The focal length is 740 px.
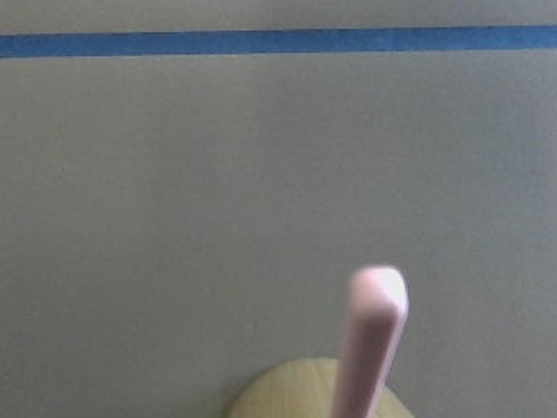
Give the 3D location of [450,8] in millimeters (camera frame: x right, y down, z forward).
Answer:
(73, -85, 316)

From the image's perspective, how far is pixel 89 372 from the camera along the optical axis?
30.4cm

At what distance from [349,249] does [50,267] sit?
0.406ft

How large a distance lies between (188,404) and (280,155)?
0.358ft

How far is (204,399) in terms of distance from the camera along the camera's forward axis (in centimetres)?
30.4

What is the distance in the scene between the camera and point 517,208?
31.1cm

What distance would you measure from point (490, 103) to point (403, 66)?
40 mm

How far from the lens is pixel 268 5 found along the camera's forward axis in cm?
31.5

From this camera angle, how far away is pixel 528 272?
12.17 inches

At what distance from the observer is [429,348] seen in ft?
1.006

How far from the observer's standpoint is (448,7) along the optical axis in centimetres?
31.6

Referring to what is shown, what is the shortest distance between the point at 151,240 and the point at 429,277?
11.6 centimetres

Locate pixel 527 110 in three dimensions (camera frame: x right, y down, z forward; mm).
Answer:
(105, -42, 313)

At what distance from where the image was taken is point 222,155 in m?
0.310

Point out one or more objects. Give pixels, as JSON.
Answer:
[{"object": "slim pink chopstick", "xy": [363, 378]}]
